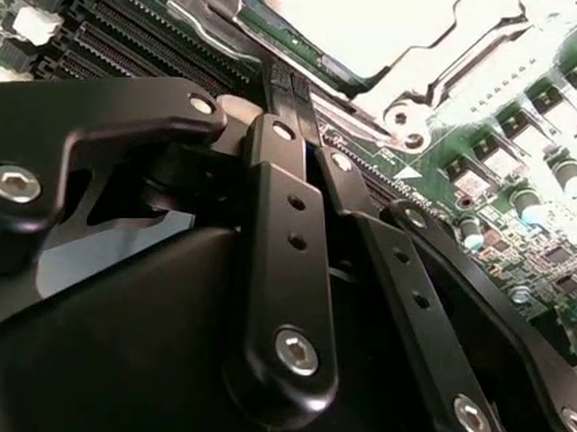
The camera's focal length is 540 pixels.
Question: How much distance separates the camera from the surface at 248,230?
A: 3.5 inches
B: 2.2 inches
C: 1.3 inches
Answer: A

Question: How far does the surface at 248,230 sit from the surface at 511,272?
A: 3.7 inches
B: 6.0 inches
C: 2.4 inches
Answer: B

Question: Tell me how far into the scene the surface at 258,413 sits, measured from the camera.
A: 10.0 inches
B: 6.4 inches
C: 4.1 inches
D: 2.6 inches
Answer: D

Question: the camera and the surface at 352,406 less than 1.5 inches apart?
A: Yes
B: No
Answer: B

Question: Camera-wise, the surface at 276,294 or the surface at 504,23, which is closer?
A: the surface at 276,294
B: the surface at 504,23
Answer: A

Question: Judging from the image, how far is the surface at 352,406 from the surface at 504,23?
A: 4.3 inches
B: 2.3 inches
Answer: A

Question: Estimate the camera's range to the surface at 511,272.
A: 4.1 inches
B: 8.2 inches
C: 16.5 inches
D: 2.1 inches
Answer: B

